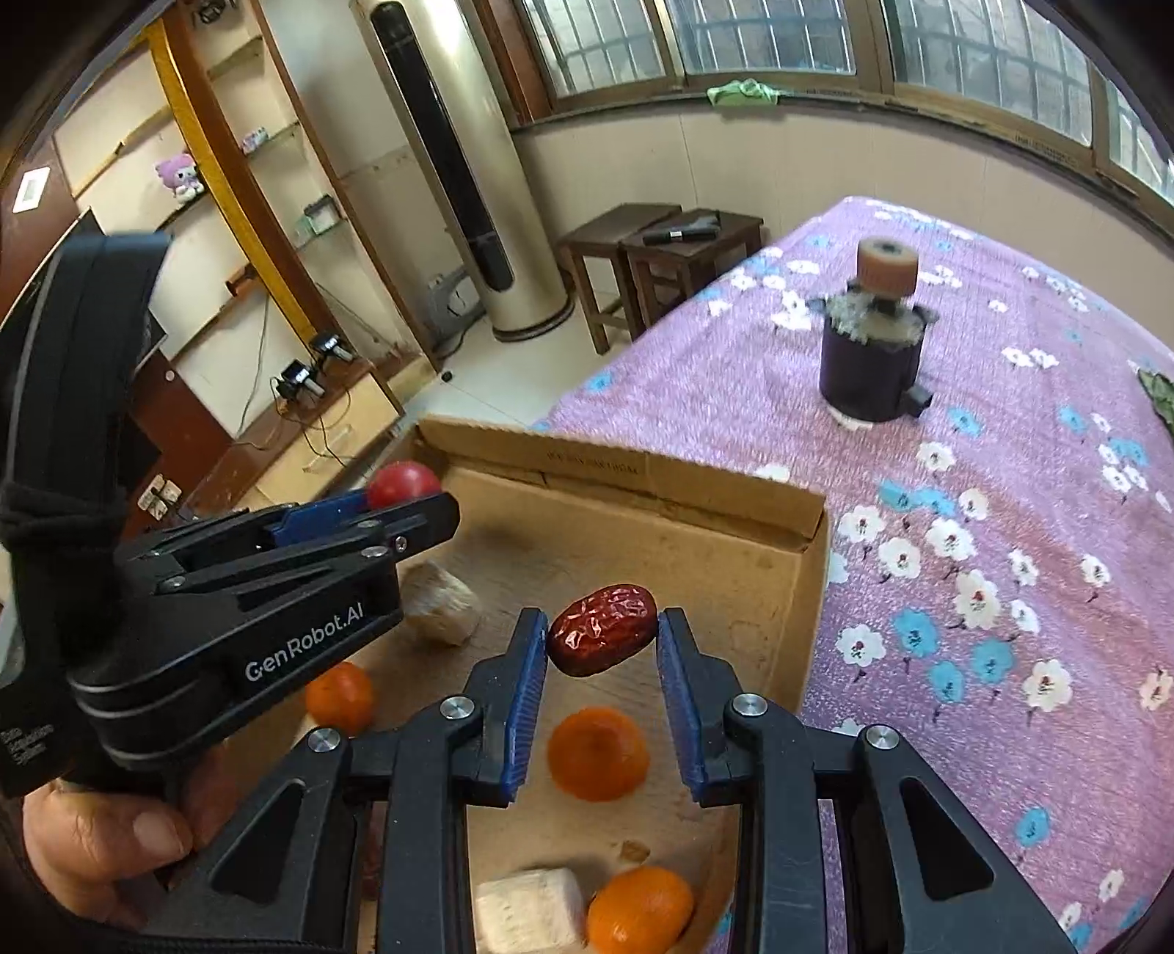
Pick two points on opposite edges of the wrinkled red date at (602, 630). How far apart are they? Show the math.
True size ≈ 2.1 cm
Opposite edges: (585, 596), (619, 663)
Size in the image = sqrt((619 - 585)^2 + (663 - 596)^2) = 75 px
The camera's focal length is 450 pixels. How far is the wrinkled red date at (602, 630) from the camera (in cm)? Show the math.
Depth = focal length * true size / size in the image = 450 * 2.1 / 75 = 12.6 cm
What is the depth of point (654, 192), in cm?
126.1
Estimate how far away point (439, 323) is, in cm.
189.9
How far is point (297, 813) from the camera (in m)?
0.048
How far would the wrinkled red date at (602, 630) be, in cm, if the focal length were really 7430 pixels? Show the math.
Depth = focal length * true size / size in the image = 7430 * 2.1 / 75 = 208.0 cm
